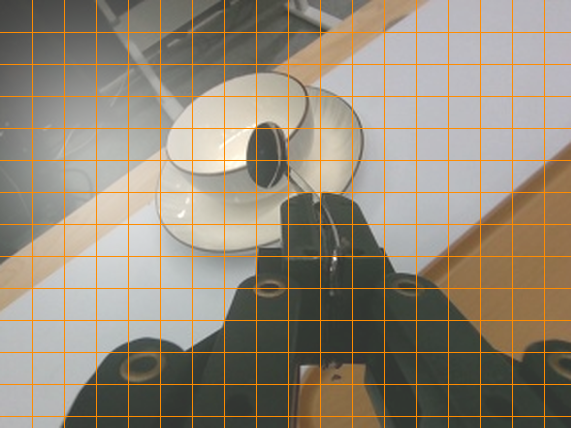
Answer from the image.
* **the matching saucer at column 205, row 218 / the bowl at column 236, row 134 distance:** 7.7 cm
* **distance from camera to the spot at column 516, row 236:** 24.1 cm
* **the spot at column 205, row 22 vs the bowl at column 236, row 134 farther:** The spot at column 205, row 22
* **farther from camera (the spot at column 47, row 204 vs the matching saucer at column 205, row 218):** The spot at column 47, row 204
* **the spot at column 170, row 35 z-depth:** 157.8 cm
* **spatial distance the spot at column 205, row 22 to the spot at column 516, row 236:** 217.8 cm
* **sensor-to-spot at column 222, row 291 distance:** 29.3 cm
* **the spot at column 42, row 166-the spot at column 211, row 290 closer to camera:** The spot at column 211, row 290
